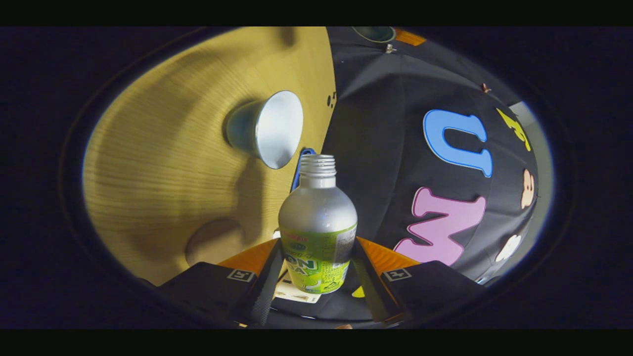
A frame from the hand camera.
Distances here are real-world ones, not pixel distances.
what is distance between pixel <422, 241> and pixel <434, 230>
Answer:
Straight line: 6 cm.
How far from pixel <406, 220> is pixel <350, 97>?
Answer:
I'd say 57 cm.
Between pixel <350, 97> and pixel <406, 220>, what's closest to the camera?
Answer:
That's pixel <406, 220>.
Find out if pixel <290, 201> is farther than 5 cm from the camera
Answer:
Yes
In terms of distance from the camera, by what margin does pixel <400, 165> exceed pixel <339, 215>?
Answer:
Pixel <400, 165> is farther by 32 cm.
Checking: how far is pixel <422, 241> from my camera right now?
Answer:
Roughly 36 cm from the viewpoint.
What depth would a depth sensor at the camera report for pixel <434, 230>?
Answer:
Close to 35 cm.
what is distance between pixel <290, 201> and pixel <339, 215>
Answer:
I'd say 4 cm.
